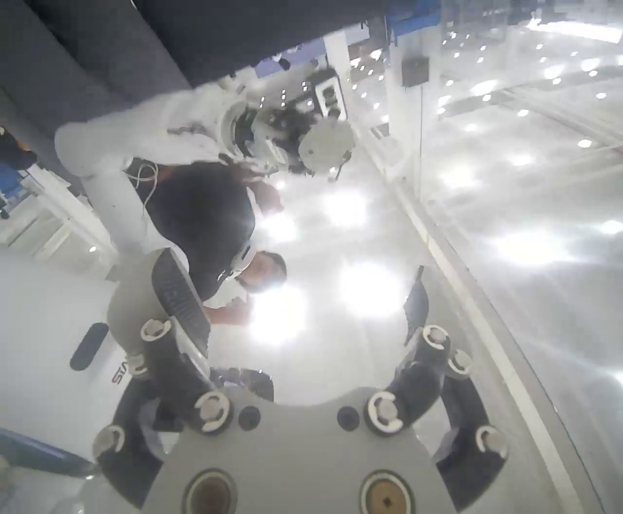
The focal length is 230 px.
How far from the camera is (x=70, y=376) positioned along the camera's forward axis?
28.7 centimetres

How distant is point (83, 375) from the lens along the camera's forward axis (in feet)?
0.970

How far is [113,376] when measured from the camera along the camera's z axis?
317mm

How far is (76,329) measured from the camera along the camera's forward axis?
12.43 inches

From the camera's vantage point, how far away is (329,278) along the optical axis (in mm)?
2228
